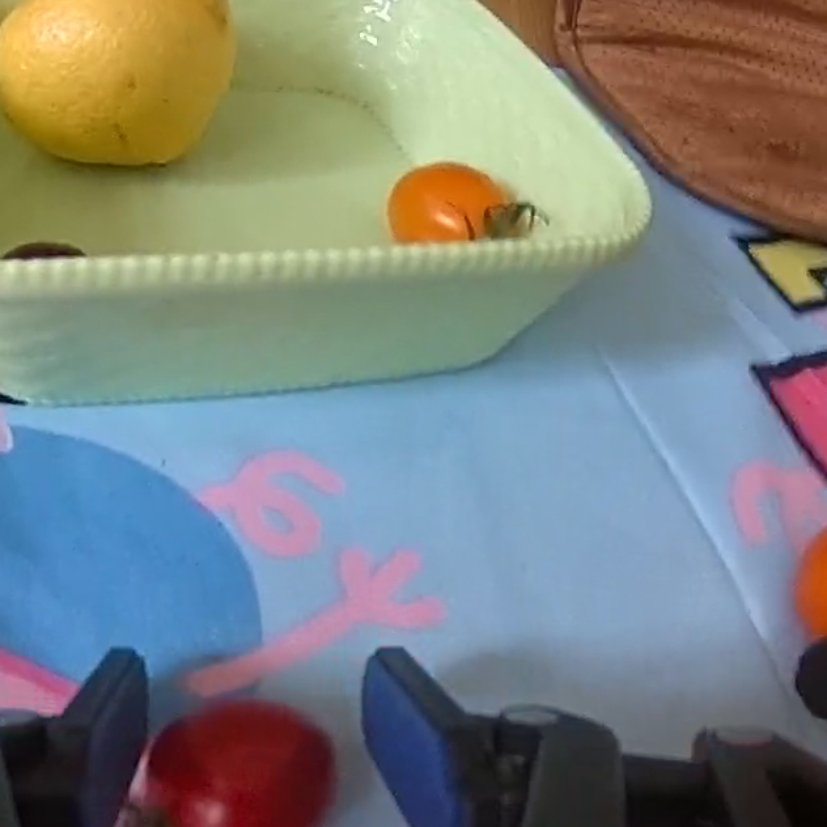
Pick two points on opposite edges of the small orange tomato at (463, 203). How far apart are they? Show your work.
Real span ≈ 3.6 cm
Edges: (387, 203), (529, 203)
Span in the image = 529 − 387 = 142 px
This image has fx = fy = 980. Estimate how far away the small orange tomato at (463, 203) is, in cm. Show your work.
Distance from the camera = focal length × real span ÷ span in the image = 980 × 3.6 ÷ 142 = 24.8 cm
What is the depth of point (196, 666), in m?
0.179
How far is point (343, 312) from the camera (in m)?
0.194
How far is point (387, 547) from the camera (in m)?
0.202
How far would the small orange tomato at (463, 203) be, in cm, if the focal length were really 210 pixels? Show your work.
Distance from the camera = focal length × real span ÷ span in the image = 210 × 3.6 ÷ 142 = 5.3 cm
